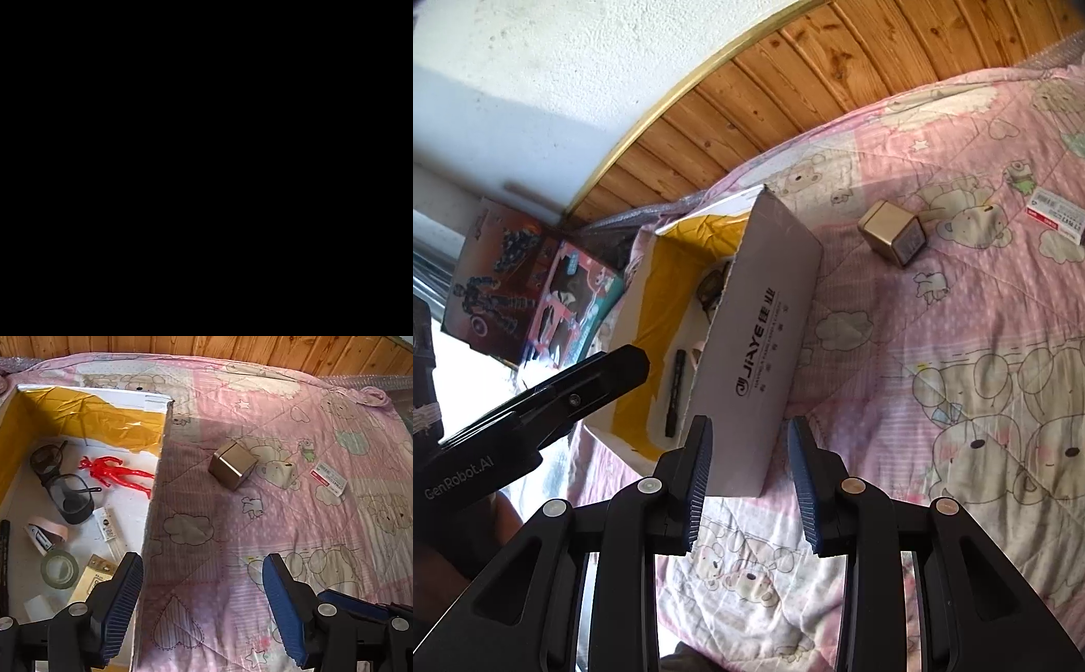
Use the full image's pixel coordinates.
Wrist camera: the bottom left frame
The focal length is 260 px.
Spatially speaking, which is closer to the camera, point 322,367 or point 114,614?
point 114,614

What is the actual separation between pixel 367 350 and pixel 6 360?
0.890 metres

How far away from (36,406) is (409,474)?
0.801 metres

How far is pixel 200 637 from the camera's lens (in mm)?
292

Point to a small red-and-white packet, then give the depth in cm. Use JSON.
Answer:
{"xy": [329, 478], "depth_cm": 43.0}

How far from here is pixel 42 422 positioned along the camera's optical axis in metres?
0.328

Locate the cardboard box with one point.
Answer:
(155, 474)

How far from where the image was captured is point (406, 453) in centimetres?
55.6

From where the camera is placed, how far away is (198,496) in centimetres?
38.1

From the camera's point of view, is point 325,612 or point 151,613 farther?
point 151,613

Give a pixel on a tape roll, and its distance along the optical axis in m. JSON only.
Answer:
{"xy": [60, 569], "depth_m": 0.277}

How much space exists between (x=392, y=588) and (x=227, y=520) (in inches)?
13.03

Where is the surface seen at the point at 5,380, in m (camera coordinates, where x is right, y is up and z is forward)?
(-0.444, 0.264, 0.405)

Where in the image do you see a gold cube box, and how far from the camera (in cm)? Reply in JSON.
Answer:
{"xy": [232, 463], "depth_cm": 36.5}

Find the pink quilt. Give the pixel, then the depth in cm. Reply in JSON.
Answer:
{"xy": [331, 542], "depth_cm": 38.9}

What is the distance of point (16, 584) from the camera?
26.5cm

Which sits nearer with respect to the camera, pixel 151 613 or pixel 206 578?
pixel 151 613

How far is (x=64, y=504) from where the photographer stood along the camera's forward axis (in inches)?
12.51

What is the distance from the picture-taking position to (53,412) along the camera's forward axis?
0.312 m

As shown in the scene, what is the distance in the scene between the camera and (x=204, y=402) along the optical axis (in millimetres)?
479

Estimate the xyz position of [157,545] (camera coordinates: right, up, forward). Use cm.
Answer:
(-6.3, -5.4, 33.7)

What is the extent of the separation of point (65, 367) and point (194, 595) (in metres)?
0.519

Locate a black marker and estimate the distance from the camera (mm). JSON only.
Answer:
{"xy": [3, 563], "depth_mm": 262}
